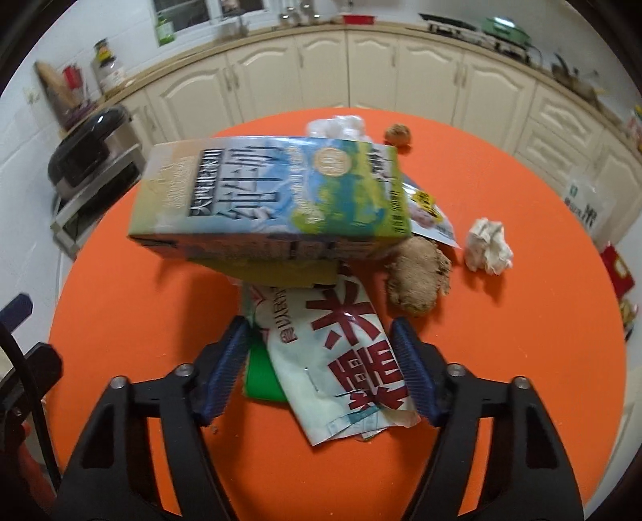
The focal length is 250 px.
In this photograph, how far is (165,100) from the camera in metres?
0.795

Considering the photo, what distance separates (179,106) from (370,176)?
4.057 feet

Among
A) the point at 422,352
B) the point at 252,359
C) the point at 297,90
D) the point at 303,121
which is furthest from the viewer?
the point at 297,90

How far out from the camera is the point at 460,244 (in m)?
0.146

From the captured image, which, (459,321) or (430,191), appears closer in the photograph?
(459,321)

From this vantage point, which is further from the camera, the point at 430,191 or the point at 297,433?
the point at 430,191

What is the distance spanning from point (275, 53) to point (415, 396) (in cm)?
150.7

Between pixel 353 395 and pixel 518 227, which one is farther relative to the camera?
pixel 518 227

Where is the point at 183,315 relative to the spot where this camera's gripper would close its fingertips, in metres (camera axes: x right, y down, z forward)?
(-0.085, -0.002, 0.007)

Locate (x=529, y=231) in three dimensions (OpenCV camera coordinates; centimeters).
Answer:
(17.2, -2.3, 14.6)

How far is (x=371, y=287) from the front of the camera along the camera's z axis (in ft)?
0.434

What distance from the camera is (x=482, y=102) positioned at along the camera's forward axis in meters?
0.874

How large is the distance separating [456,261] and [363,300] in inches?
2.98

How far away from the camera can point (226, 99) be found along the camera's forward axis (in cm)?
100.5

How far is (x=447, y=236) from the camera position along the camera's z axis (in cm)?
13.4

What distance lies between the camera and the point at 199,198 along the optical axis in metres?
0.080

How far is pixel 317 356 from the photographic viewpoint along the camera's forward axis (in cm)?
9.9

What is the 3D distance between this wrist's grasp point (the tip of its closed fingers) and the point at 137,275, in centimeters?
14.7

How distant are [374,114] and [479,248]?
0.223 meters

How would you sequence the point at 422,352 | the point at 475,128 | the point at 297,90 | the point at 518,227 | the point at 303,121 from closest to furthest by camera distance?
the point at 422,352
the point at 518,227
the point at 303,121
the point at 475,128
the point at 297,90

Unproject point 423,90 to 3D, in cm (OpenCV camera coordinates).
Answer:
(61.3, -98.5, 109.0)

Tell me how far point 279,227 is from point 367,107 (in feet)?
5.892

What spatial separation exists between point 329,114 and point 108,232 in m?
0.292

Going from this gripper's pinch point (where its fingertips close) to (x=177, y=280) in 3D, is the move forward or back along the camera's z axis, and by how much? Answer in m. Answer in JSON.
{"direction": "forward", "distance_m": 0.021}

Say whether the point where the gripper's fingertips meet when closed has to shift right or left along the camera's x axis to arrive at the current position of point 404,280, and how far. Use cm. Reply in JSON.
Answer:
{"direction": "right", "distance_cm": 4.1}

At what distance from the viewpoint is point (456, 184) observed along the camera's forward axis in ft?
0.590

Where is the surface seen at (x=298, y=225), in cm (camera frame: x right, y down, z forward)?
(-0.6, -1.2, 8.1)
